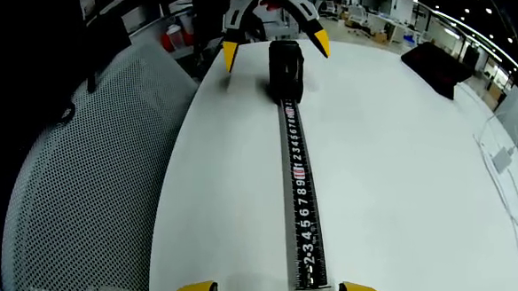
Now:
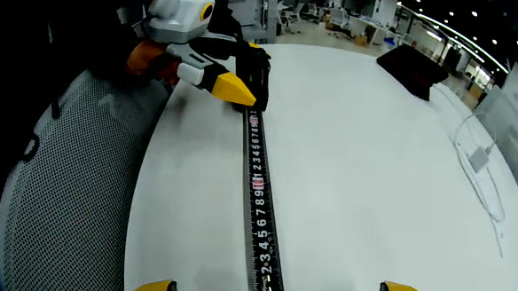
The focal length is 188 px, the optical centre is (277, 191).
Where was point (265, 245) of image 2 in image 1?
[308, 235]
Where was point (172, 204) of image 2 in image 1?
[205, 192]
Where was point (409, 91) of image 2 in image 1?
[434, 90]
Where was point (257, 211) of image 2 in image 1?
[299, 201]
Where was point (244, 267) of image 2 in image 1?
[284, 261]
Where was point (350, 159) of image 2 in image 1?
[387, 153]
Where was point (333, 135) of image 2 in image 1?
[369, 129]
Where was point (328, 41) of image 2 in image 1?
[349, 38]
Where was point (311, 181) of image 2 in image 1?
[352, 173]
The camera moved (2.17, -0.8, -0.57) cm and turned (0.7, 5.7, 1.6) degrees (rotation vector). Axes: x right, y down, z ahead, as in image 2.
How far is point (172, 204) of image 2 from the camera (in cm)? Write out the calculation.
Same point in image 1: (205, 192)
Lens distortion: too large to triangulate
Depth ≈ 17.5 cm
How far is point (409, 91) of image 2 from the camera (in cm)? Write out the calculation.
Same point in image 1: (434, 90)
Lens distortion: too large to triangulate
Depth ≈ 35.5 cm
